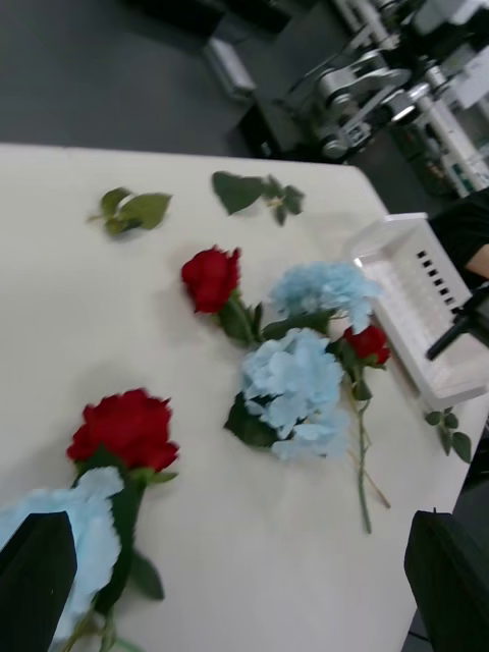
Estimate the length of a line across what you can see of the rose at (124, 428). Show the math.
Real span ≈ 5.1 cm
Endpoints: (121, 458), (130, 392)
Apparent span = sqrt((130 - 121)^2 + (458 - 392)^2) = 67 px
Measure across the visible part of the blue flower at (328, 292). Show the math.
Real span ≈ 12.8 cm
Endpoints: (279, 280), (369, 302)
Apparent span = sqrt((369 - 279)^2 + (302 - 280)^2) = 93 px
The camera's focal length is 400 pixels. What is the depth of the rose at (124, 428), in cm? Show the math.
Distance from the camera = focal length * real span / apparent span = 400 * 5.1 / 67 = 30.4 cm
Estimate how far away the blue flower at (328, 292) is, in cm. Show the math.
Distance from the camera = focal length * real span / apparent span = 400 * 12.8 / 93 = 55.1 cm
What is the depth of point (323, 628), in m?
0.417
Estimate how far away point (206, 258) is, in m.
0.462
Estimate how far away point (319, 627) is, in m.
0.414
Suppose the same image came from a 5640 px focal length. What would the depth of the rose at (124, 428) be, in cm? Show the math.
Distance from the camera = focal length * real span / apparent span = 5640 * 5.1 / 67 = 429.3 cm
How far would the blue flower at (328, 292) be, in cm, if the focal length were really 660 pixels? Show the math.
Distance from the camera = focal length * real span / apparent span = 660 * 12.8 / 93 = 90.8 cm
